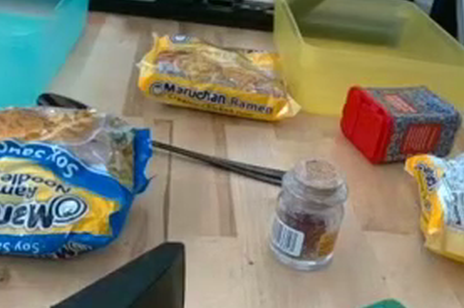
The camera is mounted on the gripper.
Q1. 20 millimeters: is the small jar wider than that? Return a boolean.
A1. true

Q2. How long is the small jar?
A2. 67 millimeters

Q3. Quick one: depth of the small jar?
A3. 312 millimeters

